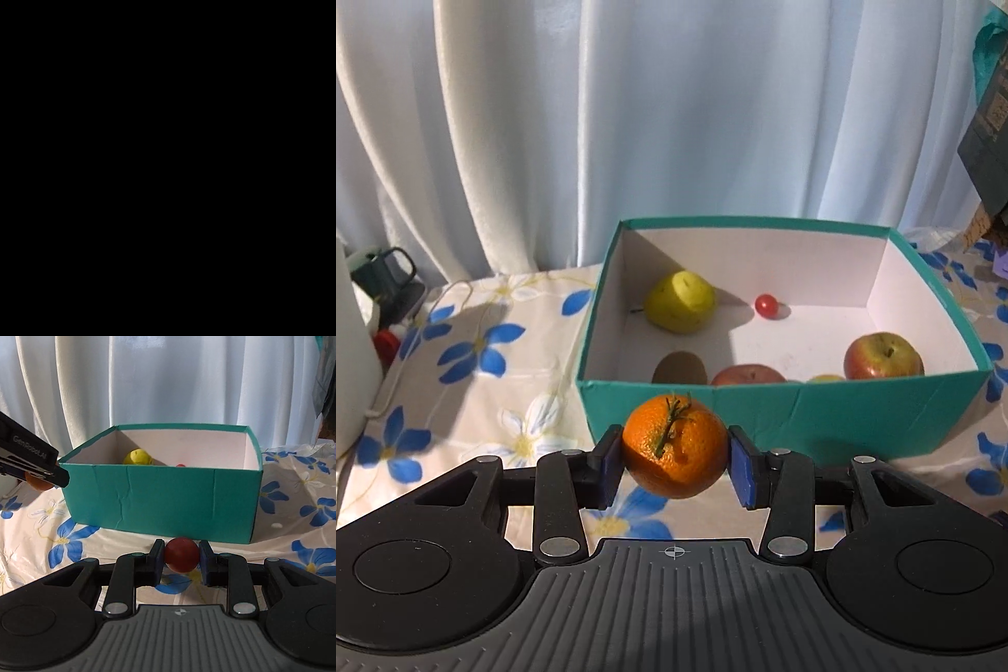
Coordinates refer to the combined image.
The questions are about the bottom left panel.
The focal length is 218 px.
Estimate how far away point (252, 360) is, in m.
0.451
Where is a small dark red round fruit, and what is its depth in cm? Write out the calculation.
Pixel: (181, 554)
Opposite edges: (182, 537), (182, 573)
Size in the image = 573 − 537 = 36 px
Real size ≈ 2.1 cm
Depth = focal length × real size / size in the image = 218 × 2.1 / 36 = 12.7 cm
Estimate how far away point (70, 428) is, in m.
0.539
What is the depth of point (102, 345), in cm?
43.0
